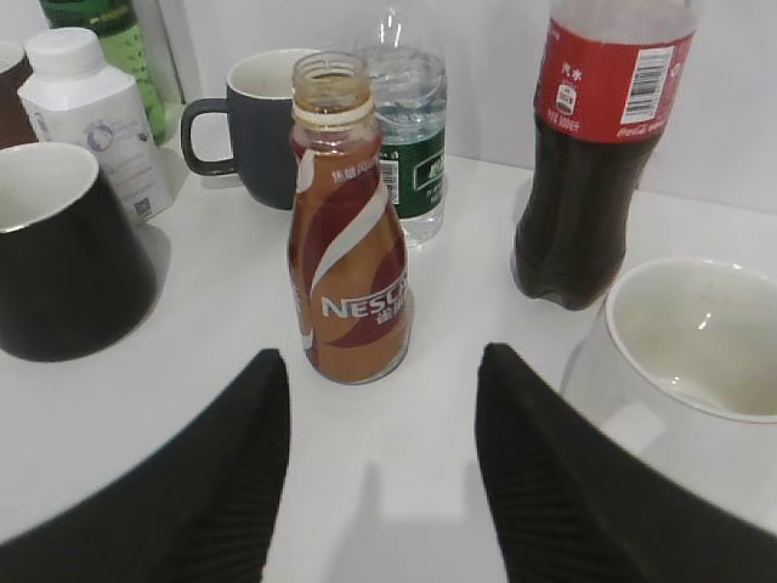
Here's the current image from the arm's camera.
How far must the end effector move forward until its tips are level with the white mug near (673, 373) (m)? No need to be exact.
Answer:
0.14
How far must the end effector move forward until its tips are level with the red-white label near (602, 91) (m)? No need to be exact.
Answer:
0.17
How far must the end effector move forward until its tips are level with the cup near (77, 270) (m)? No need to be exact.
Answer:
0.18
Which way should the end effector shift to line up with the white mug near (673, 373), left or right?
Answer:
right
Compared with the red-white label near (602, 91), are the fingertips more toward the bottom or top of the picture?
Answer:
bottom
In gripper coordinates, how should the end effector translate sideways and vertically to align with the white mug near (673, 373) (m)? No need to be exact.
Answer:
0.14 to the right; 0.09 down
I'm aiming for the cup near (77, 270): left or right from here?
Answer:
left
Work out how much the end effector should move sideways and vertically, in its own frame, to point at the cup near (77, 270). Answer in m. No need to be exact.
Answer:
0.15 to the left; 0.05 down
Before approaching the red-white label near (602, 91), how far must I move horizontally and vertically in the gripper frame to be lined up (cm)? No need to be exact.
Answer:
10 to the right; 4 up
